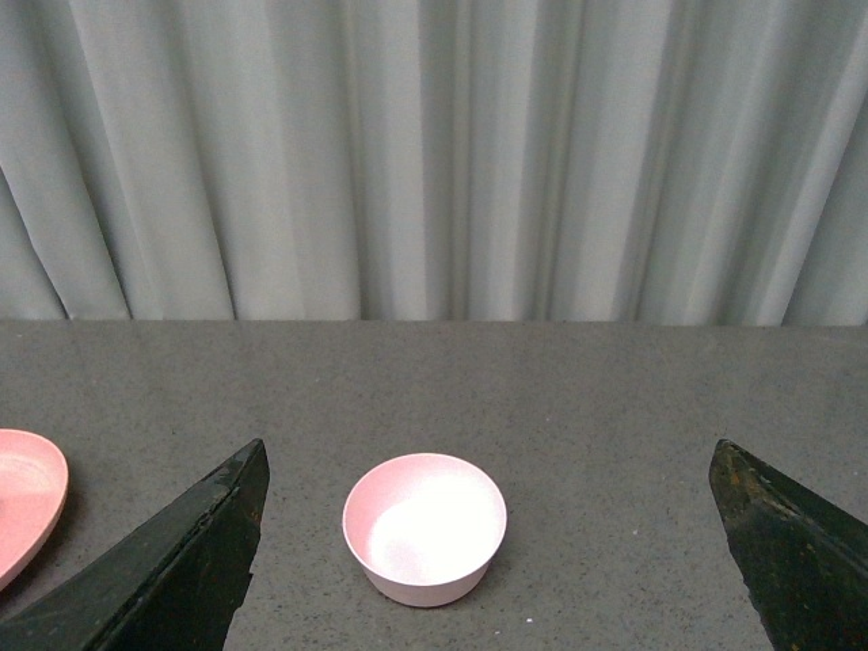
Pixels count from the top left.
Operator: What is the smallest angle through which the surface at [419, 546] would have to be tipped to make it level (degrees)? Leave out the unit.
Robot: 1
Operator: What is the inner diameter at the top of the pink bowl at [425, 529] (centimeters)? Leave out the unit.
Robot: 11.3
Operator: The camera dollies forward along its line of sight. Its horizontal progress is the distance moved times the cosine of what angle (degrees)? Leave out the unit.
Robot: 30
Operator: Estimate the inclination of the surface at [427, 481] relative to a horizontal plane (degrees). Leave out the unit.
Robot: 64
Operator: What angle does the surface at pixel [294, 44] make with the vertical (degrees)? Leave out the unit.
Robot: 3
